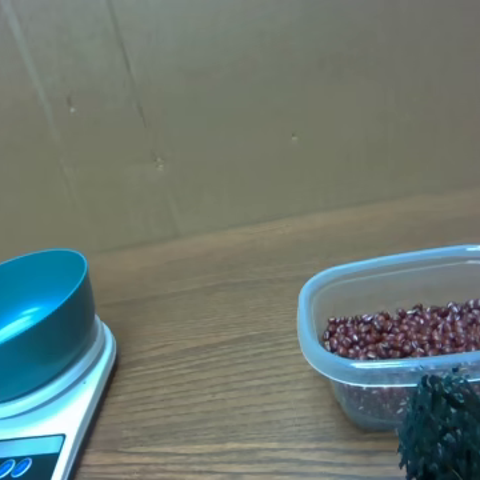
Does a leftward nudge carry the blue bowl @ (42, 322) toward the centre or away from the centre of the image?
a. away from the centre
b. toward the centre
a. away from the centre
To shove the white scale @ (39, 424) toward the middle of the image, which side of it do you press on, right or left?
a. left
b. right
a. left
